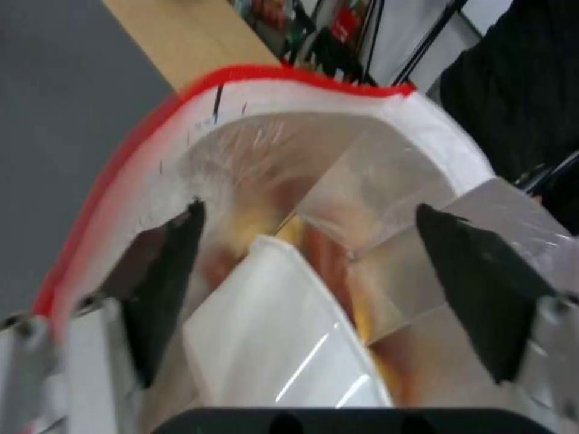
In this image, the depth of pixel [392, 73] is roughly 2.574 m.
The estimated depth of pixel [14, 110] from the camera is 0.369 m.
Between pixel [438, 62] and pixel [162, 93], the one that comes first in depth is pixel [162, 93].
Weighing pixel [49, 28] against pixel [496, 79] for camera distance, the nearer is pixel [49, 28].
